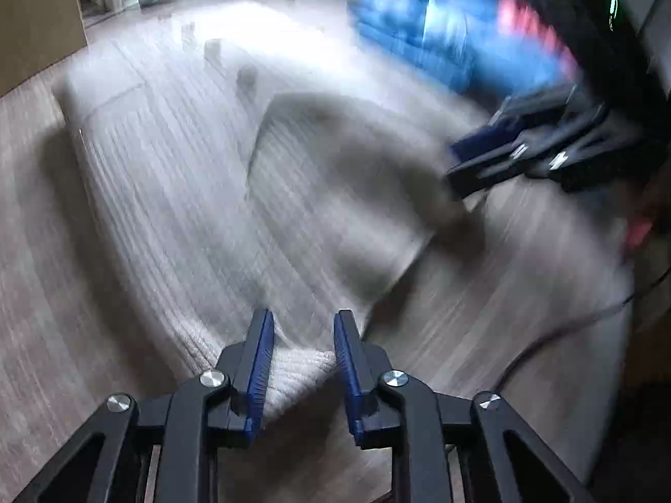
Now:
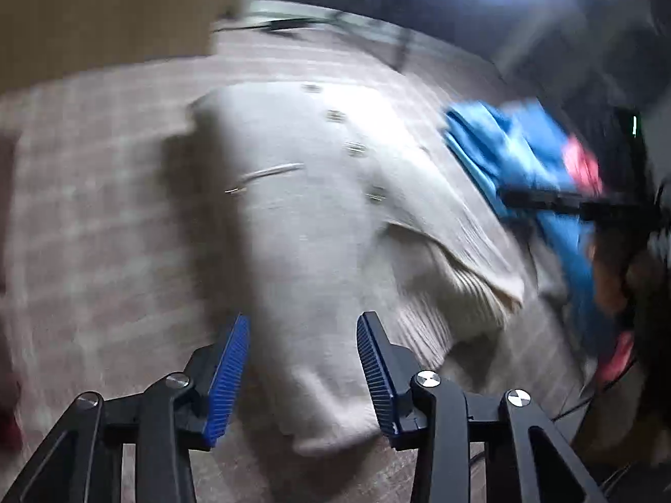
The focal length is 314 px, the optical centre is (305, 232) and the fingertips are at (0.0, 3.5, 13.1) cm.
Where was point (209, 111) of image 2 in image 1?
[62, 83]
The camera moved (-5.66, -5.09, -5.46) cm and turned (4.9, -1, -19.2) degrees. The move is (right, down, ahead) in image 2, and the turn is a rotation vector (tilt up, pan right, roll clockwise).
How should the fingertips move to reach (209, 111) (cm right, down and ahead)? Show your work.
Match in image 1: (62, 83)
Lens distortion: too large to triangulate
Estimated depth: about 21.7 cm
Right of the camera: about -7.2 cm
Down from the camera: about -9.2 cm
Offset = (right, down, depth) - fingertips = (-7.2, -9.2, 21.7) - (0.0, 3.5, 13.1) = (-7.2, -12.7, 8.6) cm
Between the fingers? no
